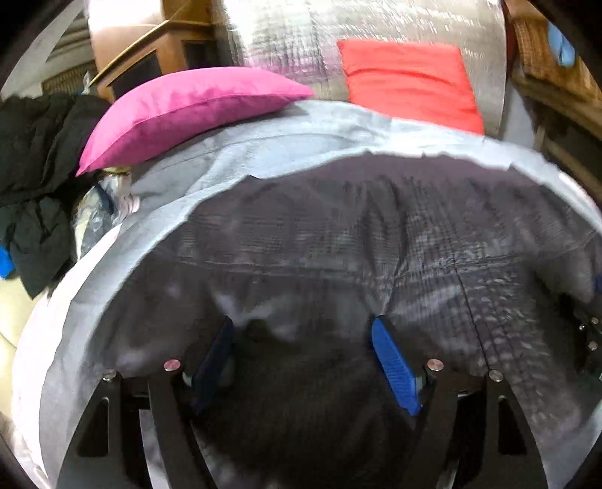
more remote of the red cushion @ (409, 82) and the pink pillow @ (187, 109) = red cushion
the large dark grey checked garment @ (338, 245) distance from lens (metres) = 0.134
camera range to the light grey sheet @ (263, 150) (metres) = 0.309
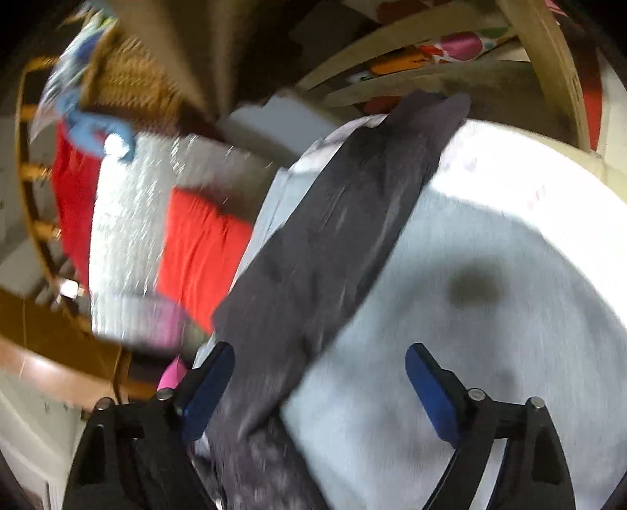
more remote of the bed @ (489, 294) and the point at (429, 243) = point at (429, 243)
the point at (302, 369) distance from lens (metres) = 0.194
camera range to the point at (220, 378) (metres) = 0.087
